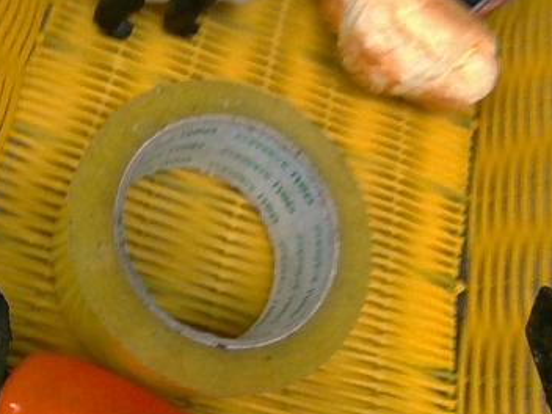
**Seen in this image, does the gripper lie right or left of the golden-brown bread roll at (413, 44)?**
left

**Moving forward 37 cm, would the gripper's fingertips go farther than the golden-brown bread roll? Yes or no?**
Yes.

